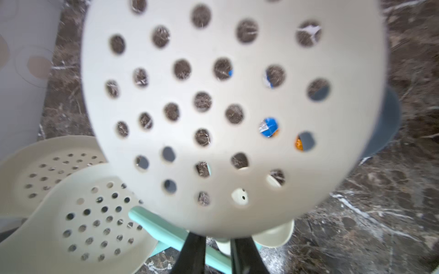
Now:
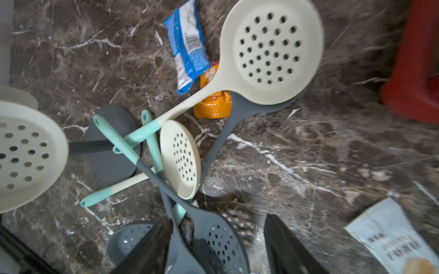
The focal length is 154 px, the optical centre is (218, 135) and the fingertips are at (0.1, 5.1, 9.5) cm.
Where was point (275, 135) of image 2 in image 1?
[348, 180]
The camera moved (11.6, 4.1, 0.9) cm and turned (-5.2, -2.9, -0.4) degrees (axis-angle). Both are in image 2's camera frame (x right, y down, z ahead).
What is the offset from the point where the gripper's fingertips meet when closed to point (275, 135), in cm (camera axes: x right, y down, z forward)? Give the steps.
Same point in image 1: (348, 180)
Lens distortion: small
Corrected for the turn = (348, 180) rotated by (5.2, 2.9, 0.4) degrees = (358, 168)
Parallax in x = 358 - 275 = 83 px
Pixels from centre = 358 - 218 = 140 px
Depth = (focal length * move right - pixels from centre * move ahead) / parallax = (154 * 11.6 - 140 * 0.9) / 83 = (1786.4 - 126) / 83 = 1660.4 / 83 = 20.0 cm
Right of the camera = (x - centre x) * depth / focal length = (275 - 218) * 20.0 / 154 = 7.4 cm
Down from the camera = (y - centre y) * depth / focal length = (135 - 135) * 20.0 / 154 = 0.0 cm
Offset = (right, down, depth) - fingertips = (7.4, 0.0, 20.0) - (0.1, 5.1, 9.5) = (7.3, -5.1, 10.5) cm
Would closing now pinch that exact spot? no
